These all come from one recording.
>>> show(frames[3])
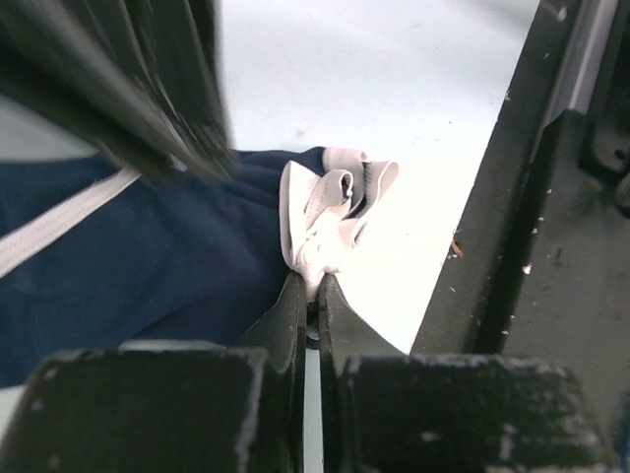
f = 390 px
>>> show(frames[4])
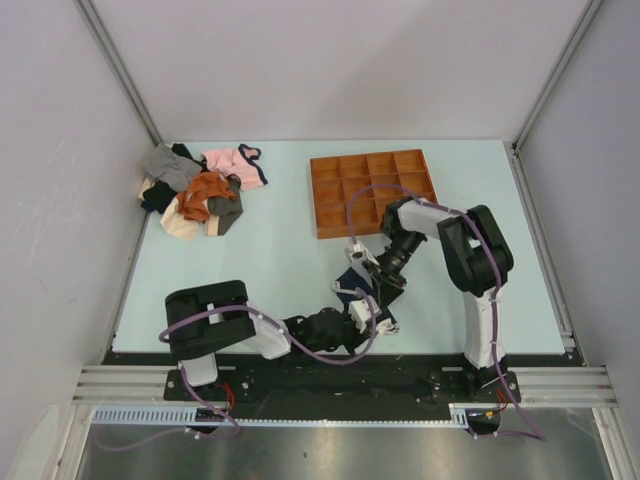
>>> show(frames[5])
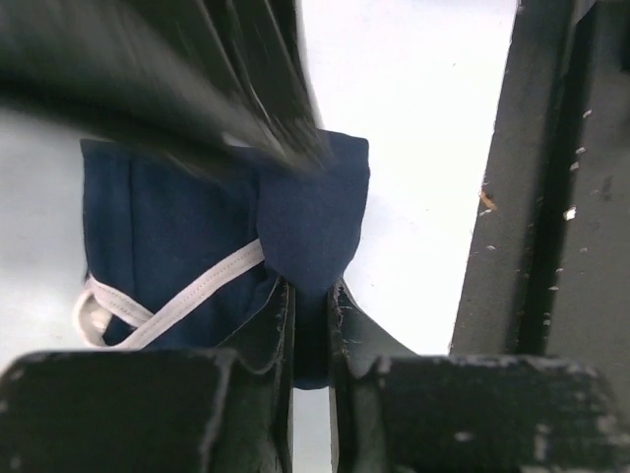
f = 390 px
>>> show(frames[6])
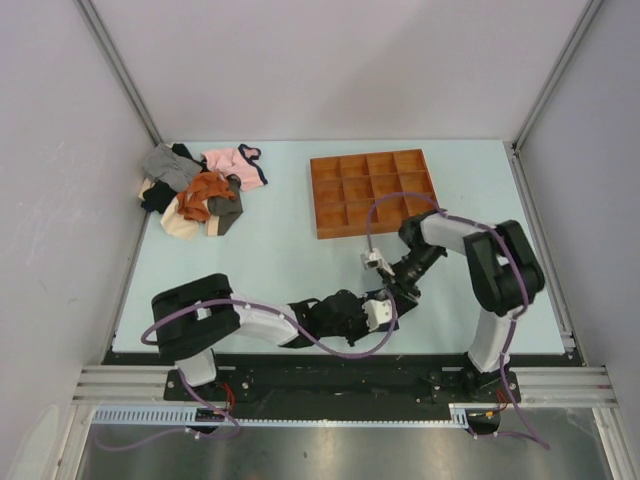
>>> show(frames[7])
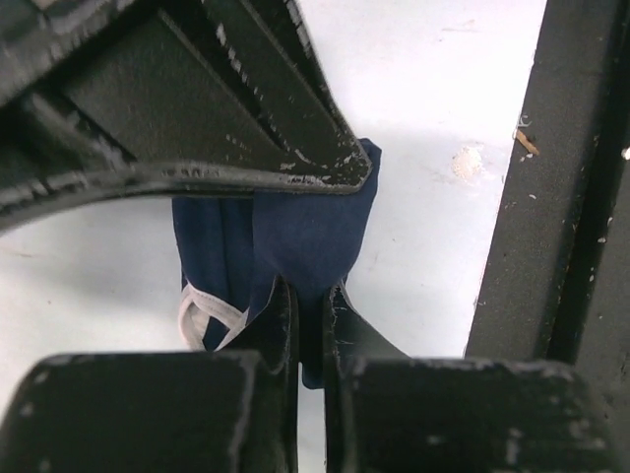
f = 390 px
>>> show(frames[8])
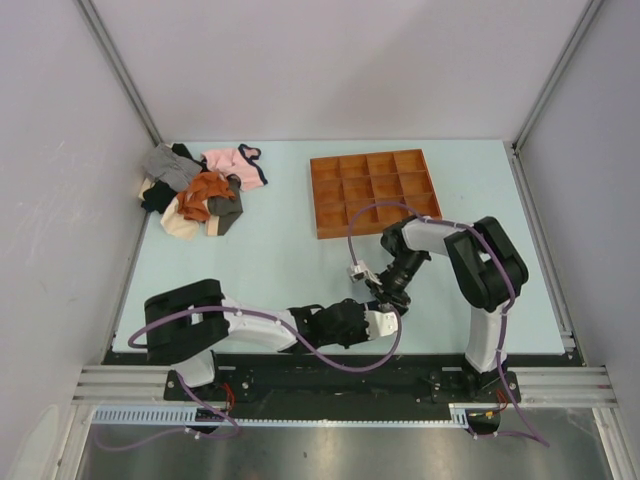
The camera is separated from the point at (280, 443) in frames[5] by 3 in.
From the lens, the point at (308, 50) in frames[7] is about 4 in away.
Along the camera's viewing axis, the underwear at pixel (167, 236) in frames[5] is 6 in out.
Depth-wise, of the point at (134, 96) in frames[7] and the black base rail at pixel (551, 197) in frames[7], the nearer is the point at (134, 96) in frames[7].
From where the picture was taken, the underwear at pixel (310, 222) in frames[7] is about 5 in away.
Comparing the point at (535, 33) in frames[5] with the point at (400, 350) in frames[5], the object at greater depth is the point at (535, 33) in frames[5].
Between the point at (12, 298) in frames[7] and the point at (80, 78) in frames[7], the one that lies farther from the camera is the point at (12, 298) in frames[7].
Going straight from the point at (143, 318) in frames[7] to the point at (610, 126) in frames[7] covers 9 in.
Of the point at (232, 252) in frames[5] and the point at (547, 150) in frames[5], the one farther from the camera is the point at (547, 150) in frames[5].
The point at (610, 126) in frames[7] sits 6 in from the camera.
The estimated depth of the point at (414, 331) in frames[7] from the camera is 6 in.
